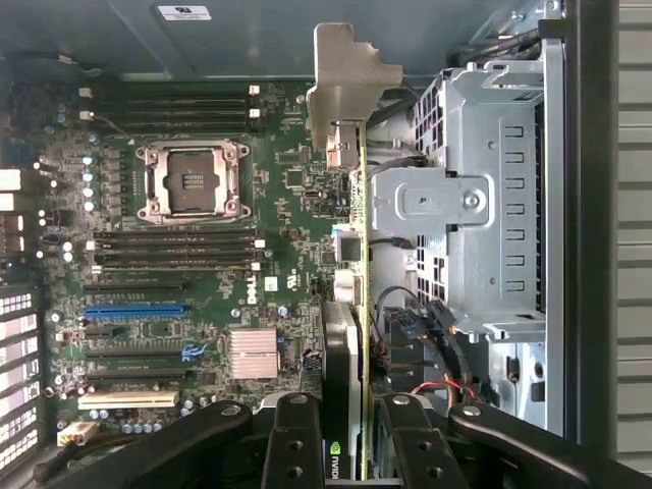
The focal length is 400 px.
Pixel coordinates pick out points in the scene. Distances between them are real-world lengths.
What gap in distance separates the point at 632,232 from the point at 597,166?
7.87 inches

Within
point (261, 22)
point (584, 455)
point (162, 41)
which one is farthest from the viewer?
point (162, 41)

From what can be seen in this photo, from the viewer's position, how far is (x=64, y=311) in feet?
1.198

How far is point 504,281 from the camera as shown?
0.295 m

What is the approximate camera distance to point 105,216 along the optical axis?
1.192 feet

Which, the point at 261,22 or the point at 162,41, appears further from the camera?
the point at 162,41

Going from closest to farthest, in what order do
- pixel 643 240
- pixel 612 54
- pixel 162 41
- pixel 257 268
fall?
pixel 612 54 < pixel 162 41 < pixel 257 268 < pixel 643 240

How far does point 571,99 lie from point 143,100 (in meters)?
0.335

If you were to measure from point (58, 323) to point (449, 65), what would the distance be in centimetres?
41.6

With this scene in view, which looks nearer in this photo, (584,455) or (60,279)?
(584,455)

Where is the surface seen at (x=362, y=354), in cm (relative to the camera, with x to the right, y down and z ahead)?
(1.2, 3.4, 12.8)

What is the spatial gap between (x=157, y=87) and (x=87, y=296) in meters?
0.202

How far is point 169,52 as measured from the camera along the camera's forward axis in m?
0.309

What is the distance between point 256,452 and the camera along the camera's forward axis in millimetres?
96

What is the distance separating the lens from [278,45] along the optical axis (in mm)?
302

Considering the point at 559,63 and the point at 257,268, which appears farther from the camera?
the point at 257,268

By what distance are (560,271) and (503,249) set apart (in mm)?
68

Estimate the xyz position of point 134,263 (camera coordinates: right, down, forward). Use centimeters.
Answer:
(-17.3, 1.3, 36.3)

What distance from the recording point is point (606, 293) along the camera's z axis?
0.746 ft

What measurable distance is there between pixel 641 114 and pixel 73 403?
57.7 cm

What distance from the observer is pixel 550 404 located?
23.1 centimetres

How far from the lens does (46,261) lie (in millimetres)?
362

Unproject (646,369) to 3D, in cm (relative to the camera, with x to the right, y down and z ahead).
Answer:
(30.8, 11.5, 38.1)
